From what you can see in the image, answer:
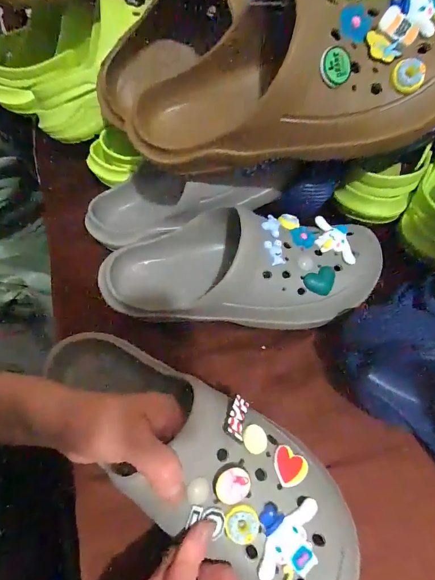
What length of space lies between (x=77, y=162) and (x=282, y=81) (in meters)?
0.59

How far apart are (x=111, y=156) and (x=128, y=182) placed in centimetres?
3.4

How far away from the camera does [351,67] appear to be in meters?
0.26

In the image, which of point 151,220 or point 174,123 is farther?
point 151,220

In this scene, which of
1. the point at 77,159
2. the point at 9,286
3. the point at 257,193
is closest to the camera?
the point at 257,193

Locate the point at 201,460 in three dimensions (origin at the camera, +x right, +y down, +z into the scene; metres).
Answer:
(-0.011, 0.117, 0.236)

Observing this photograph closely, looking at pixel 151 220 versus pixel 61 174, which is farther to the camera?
pixel 61 174

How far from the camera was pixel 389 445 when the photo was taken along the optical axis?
0.31 m

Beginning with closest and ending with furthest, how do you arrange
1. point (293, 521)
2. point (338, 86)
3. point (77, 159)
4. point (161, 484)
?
point (161, 484) < point (293, 521) < point (338, 86) < point (77, 159)

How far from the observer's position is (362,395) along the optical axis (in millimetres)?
335

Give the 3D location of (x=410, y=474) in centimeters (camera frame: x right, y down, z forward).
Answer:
(16.9, 16.2, 29.9)

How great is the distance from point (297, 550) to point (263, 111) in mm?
315

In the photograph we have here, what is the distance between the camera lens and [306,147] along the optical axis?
11.56 inches

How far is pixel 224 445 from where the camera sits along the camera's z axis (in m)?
0.24

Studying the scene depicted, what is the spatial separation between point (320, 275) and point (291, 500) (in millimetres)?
195

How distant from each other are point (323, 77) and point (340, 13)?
48 millimetres

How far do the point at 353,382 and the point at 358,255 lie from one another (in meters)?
0.13

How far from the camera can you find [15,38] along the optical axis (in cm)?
49.5

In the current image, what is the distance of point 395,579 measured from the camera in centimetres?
26.8

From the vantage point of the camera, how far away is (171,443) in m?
0.23

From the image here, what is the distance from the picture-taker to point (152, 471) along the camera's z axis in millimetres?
211

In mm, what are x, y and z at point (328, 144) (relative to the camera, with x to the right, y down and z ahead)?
(93, -122, 291)

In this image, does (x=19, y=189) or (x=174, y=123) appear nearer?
(x=174, y=123)
